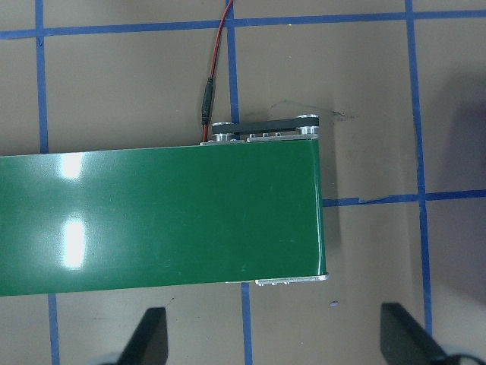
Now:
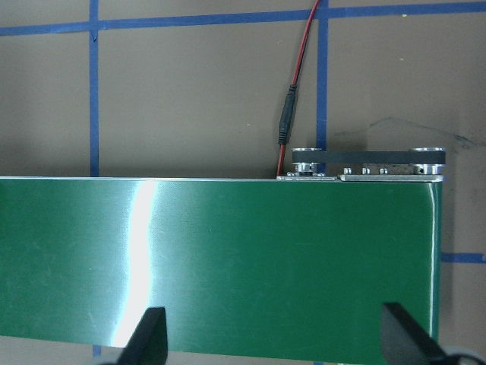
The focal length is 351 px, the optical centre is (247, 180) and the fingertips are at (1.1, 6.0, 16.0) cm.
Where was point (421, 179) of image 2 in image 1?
[303, 137]
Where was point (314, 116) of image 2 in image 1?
[229, 102]
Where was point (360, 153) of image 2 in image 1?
[260, 123]
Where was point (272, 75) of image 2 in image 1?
[193, 71]
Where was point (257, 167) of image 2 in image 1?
[186, 141]
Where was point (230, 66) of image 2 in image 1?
[160, 64]
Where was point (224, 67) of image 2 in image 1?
[155, 65]
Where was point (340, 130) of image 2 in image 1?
[249, 111]
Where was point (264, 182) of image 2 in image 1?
[190, 147]
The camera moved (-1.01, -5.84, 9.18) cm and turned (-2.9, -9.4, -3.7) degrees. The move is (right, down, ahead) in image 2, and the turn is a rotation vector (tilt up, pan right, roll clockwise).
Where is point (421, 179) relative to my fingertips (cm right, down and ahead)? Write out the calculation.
Same point in image 1: (303, 137)
Lens distortion: small
Without the rotation = (303, 137) rotated by (2.9, 9.4, 3.7) degrees = (368, 122)
Disparity in y = 122 - 179 = -57 px
Pixels from centre = 122 - 180 = -58 px
Depth = (focal length × move down - pixels from centre × move ahead) / disparity = (351 × (-5.84) - (-58) × 9.18) / (-57) = (-2049.84 - (-532.44)) / (-57) = -1517.4 / (-57) = 26.6 cm
Right of the camera = (x - centre x) × depth / focal length = (421 - 247) × 26.6 / 351 = 13.2 cm
Down from the camera = (y - centre y) × depth / focal length = (179 - 180) × 26.6 / 351 = -0.1 cm
From the fingertips = (right, down, depth) - fingertips = (13.2, -0.1, 26.6) - (1.1, 6.0, 16.0) = (12.1, -6.1, 10.6) cm
Between the fingers? no
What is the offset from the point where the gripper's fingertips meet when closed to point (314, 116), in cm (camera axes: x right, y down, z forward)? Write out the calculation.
Same point in image 1: (229, 102)
Lens distortion: small
Without the rotation = (229, 102) rotated by (2.9, 9.4, 3.7) degrees = (293, 83)
Disparity in y = 83 - 116 = -33 px
Pixels from centre = 83 - 180 = -97 px
Depth = (focal length × move down - pixels from centre × move ahead) / disparity = (351 × (-5.84) - (-97) × 9.18) / (-33) = (-2049.84 - (-890.46)) / (-33) = -1159.38 / (-33) = 35.1 cm
Right of the camera = (x - centre x) × depth / focal length = (314 - 247) × 35.1 / 351 = 6.7 cm
Down from the camera = (y - centre y) × depth / focal length = (116 - 180) × 35.1 / 351 = -6.4 cm
From the fingertips = (right, down, depth) - fingertips = (6.7, -6.4, 35.1) - (1.1, 6.0, 16.0) = (5.6, -12.4, 19.1) cm
Between the fingers? no
